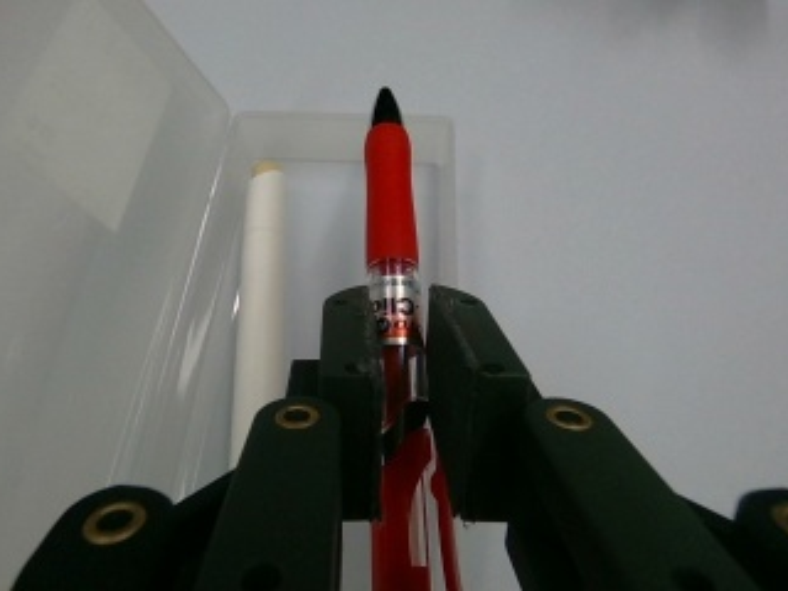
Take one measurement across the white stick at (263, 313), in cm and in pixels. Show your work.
Physical span ≈ 1.2 cm
Edge pixels: (240, 312), (282, 314)
Apparent span = √((282 - 240)² + (314 - 312)²) = 42 px
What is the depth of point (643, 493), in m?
0.056
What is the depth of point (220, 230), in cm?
17.7
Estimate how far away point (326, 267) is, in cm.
16.8
